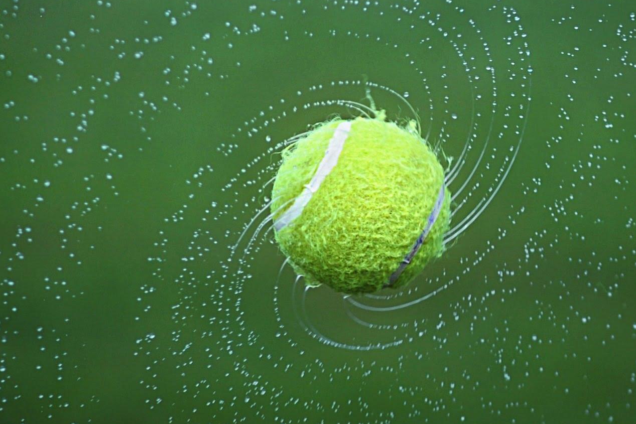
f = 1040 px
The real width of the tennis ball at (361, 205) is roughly 66 millimeters.
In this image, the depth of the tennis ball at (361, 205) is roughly 385 millimeters.
